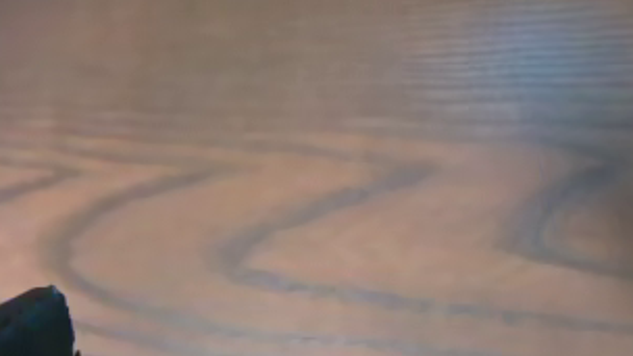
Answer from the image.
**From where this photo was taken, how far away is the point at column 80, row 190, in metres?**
0.376

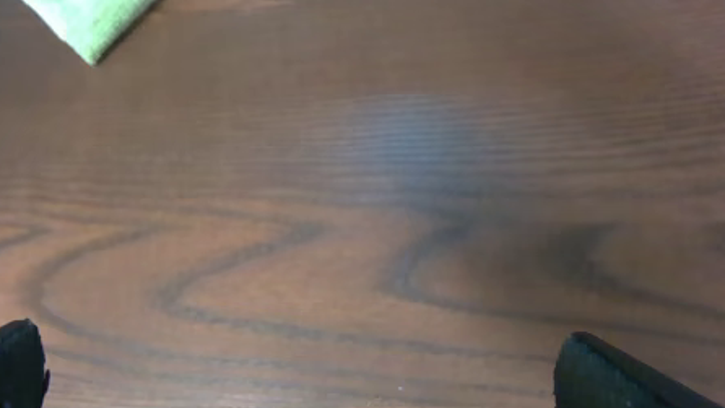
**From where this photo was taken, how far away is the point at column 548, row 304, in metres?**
0.294

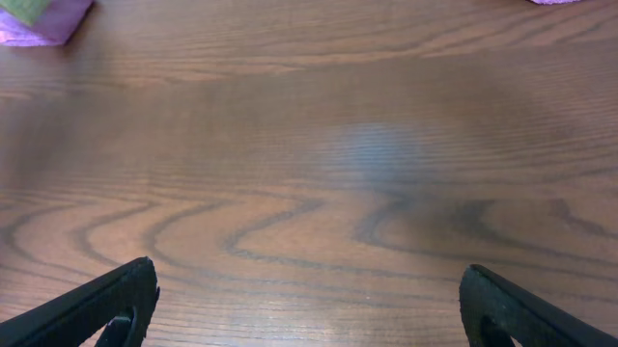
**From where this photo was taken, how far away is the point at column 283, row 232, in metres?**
0.316

